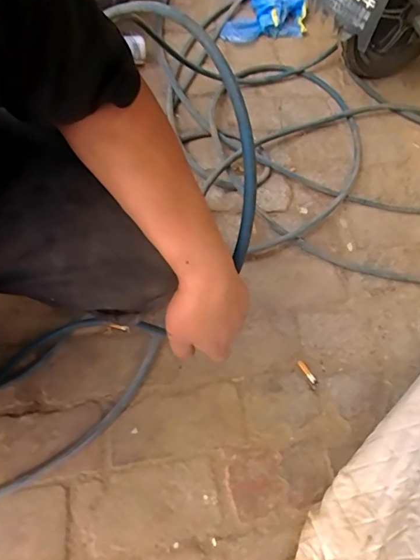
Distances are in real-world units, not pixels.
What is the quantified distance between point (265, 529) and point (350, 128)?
968mm

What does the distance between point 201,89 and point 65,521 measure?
990mm

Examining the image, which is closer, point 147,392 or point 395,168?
point 147,392

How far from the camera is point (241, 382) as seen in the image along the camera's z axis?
785mm

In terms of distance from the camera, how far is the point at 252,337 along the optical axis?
82.8 centimetres

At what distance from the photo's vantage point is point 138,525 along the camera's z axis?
68.5 centimetres

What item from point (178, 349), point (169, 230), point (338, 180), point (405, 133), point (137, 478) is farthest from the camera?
point (405, 133)

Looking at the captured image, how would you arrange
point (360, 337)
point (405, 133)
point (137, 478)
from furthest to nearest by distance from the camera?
point (405, 133)
point (360, 337)
point (137, 478)

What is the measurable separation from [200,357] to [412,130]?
872 millimetres

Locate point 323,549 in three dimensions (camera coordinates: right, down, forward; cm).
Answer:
(15.2, 36.0, 57.1)

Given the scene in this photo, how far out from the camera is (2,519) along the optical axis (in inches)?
25.84

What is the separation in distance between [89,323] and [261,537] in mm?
471

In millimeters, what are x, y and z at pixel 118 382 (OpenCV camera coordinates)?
(-165, 184, 774)

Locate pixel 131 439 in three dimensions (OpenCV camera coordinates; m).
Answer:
(-0.134, 0.273, 0.734)

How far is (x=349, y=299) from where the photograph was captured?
0.907m

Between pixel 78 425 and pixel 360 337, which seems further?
pixel 360 337

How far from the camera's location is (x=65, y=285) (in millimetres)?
483

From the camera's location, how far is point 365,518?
22.16 inches

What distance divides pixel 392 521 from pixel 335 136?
89.8 cm

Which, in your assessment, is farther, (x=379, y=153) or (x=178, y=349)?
(x=379, y=153)

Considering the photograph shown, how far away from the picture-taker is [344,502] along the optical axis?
0.591 m

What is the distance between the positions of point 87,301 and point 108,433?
13.02 inches

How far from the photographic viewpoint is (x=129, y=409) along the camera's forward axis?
2.484ft
